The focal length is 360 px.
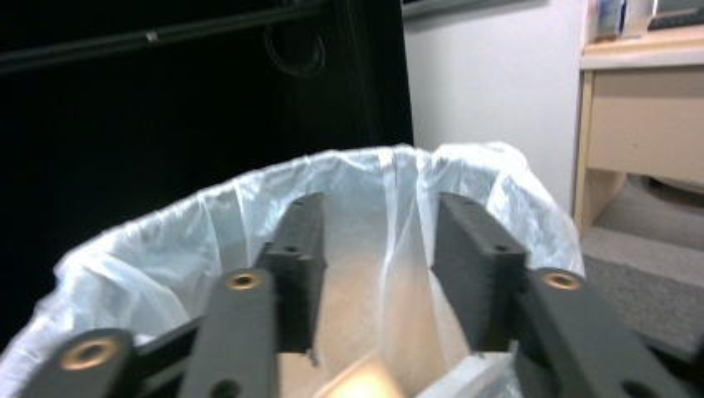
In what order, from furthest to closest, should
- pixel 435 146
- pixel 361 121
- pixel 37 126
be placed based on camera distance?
pixel 435 146 > pixel 361 121 > pixel 37 126

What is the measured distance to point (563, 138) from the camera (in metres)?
1.30

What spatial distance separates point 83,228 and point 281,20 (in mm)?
932

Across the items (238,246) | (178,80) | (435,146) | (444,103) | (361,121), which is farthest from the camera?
(435,146)

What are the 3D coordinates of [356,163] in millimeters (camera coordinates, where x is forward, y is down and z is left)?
(268, -26, -4)

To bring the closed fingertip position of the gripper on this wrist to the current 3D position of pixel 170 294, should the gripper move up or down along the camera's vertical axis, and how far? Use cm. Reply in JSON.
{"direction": "down", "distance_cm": 5.1}

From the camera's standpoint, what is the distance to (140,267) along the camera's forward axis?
207mm

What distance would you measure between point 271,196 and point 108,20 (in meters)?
1.04

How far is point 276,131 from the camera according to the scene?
4.628ft

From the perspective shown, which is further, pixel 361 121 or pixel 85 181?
pixel 361 121

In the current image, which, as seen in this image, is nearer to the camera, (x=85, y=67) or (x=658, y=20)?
(x=85, y=67)

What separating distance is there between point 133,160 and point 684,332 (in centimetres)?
168.7

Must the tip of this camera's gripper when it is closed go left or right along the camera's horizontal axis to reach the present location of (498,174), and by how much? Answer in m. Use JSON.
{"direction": "right", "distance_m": 0.067}

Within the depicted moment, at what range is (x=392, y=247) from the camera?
27.8cm

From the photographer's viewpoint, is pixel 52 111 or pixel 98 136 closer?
pixel 52 111

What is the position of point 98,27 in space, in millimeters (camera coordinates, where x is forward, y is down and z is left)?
(960, -460, 677)

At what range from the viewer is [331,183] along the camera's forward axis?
276 mm

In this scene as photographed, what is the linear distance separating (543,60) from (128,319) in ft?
4.60

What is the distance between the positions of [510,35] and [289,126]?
87.7cm

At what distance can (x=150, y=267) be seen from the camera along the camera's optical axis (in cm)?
21.5

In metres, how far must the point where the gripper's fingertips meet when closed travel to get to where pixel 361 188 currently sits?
0.16

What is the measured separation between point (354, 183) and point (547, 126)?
129.7 centimetres

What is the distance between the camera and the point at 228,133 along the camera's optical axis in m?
1.29

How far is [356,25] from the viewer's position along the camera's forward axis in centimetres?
131.2

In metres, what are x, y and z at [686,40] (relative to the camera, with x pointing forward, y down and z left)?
(0.984, -0.433, -0.917)

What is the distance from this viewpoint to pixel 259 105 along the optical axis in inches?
52.74

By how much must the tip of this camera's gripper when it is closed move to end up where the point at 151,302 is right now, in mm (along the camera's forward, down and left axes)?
(88, 52, 120)
